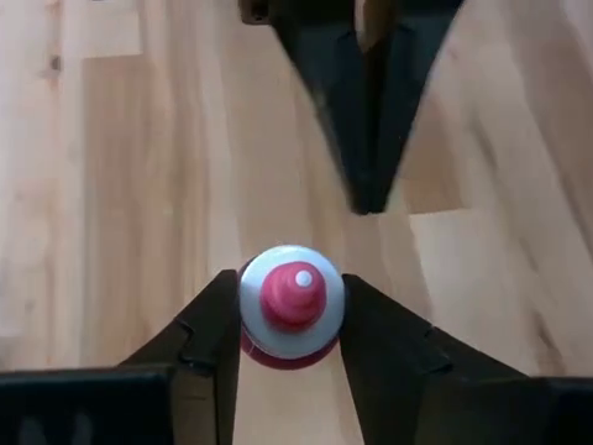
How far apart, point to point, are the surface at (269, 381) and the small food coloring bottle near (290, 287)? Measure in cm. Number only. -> 10.5
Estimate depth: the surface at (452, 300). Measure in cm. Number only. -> 20.0
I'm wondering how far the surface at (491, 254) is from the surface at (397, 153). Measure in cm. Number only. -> 11.9
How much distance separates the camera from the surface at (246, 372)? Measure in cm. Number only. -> 17.9
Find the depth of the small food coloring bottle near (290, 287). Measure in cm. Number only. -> 9.1
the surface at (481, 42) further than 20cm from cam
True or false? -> true
